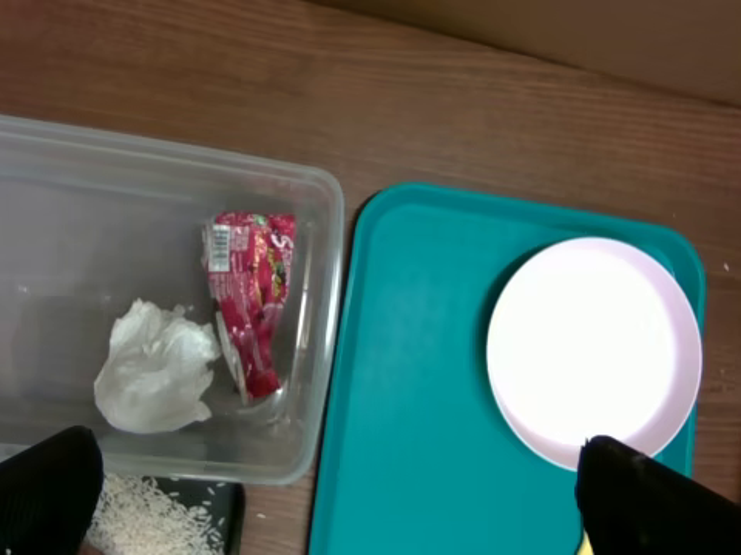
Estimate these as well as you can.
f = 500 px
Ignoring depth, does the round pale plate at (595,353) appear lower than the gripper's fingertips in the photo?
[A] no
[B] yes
A
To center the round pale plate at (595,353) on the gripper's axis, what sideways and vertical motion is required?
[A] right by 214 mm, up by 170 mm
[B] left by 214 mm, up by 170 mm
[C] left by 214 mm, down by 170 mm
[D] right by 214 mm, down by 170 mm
D
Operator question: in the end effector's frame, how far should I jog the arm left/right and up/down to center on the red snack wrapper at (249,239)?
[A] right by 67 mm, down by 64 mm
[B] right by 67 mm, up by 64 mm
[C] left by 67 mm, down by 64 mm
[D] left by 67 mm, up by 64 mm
C
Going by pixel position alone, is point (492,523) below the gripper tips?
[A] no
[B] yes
B
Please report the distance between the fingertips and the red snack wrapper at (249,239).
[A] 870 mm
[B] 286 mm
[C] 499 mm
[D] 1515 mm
B
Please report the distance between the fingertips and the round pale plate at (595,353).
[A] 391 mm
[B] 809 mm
A
